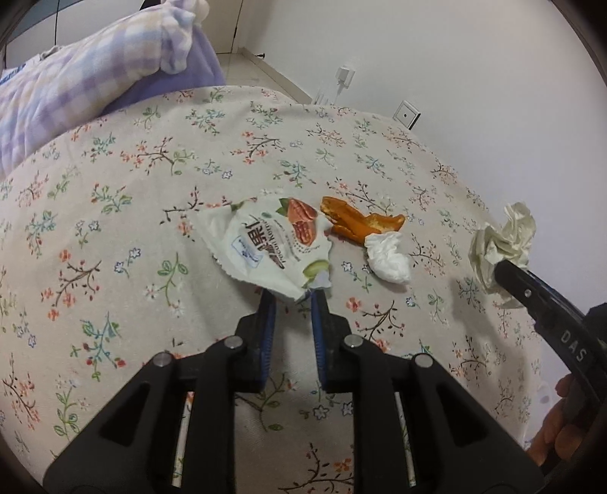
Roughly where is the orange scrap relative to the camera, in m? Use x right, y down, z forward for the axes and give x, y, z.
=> (0.043, -0.013, 0.179)
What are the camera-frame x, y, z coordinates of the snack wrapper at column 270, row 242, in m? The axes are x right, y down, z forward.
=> (-0.013, 0.002, 0.130)
